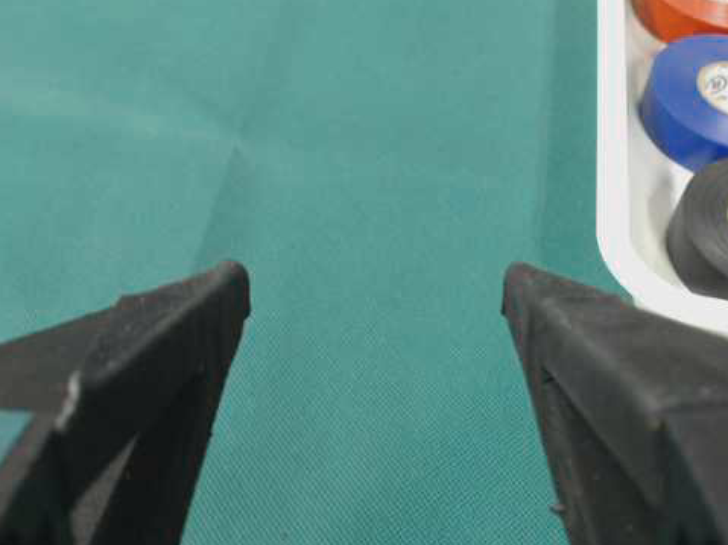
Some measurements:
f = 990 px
I want to know how far pixel x=155, y=450 is from the camera. Measure in mm.
Answer: ~127 mm.
Guess how far pixel x=719, y=132 is from the lens. Measure in mm.
Answer: ~374 mm.
How far apart, point to point, are pixel x=484, y=167 and pixel x=528, y=527? Measure in mm.
Answer: ~147 mm.
Work out how far pixel x=6, y=321 is from the camera's viewpoint. Measure in mm.
Answer: ~310 mm.
Which is nearer to the camera, would you say: pixel x=484, y=167 or pixel x=528, y=527?
Answer: Pixel x=528, y=527.
For this image, determine the depth of pixel x=611, y=485. Measure in mm.
Answer: ~119 mm.
